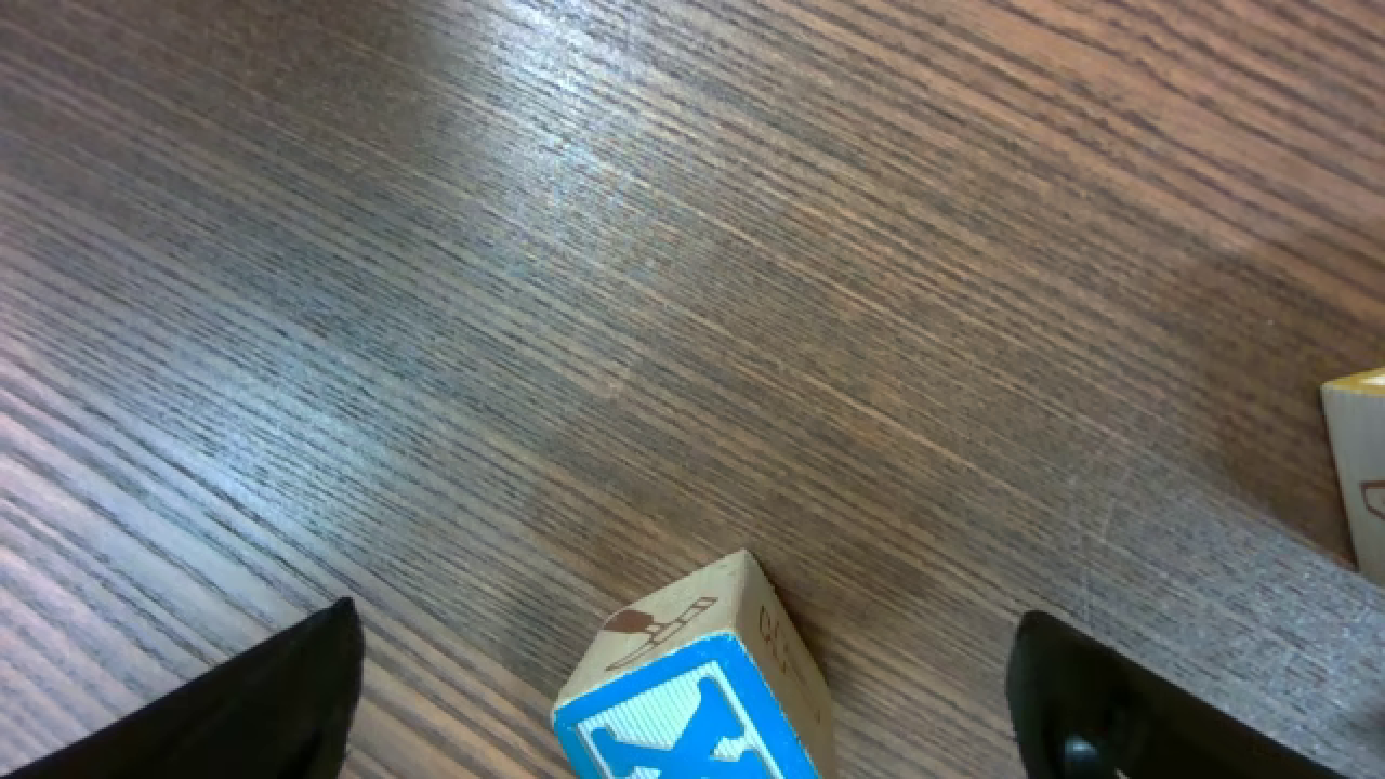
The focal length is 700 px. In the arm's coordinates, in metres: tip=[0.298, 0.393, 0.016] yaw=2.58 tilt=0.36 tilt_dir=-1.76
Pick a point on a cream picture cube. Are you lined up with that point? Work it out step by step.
Cream picture cube: pixel (695, 700)
Spot straight below the gripper: (684, 645)
Offset right in the picture ≈ 0.003 m
Offset up in the picture ≈ -0.004 m
Picture right, in the arm's axes = (cos(yaw), sin(yaw)) = (cos(2.58), sin(2.58)) = (-0.846, 0.533)
Picture up, in the arm's axes = (-sin(yaw), cos(yaw)) = (-0.533, -0.846)
Move = offset right × picture right + offset up × picture up = 0.003 × (-0.846, 0.533) + (-0.004) × (-0.533, -0.846) = (0.000, 0.005) m
Target = tip + move = (0.298, 0.393) + (0.000, 0.005) = (0.298, 0.398) m
Length of the move = √(0.000² + 0.005²) = 0.005 m
Lined up (within 0.02 m)? 0.005 < 0.02, so yes
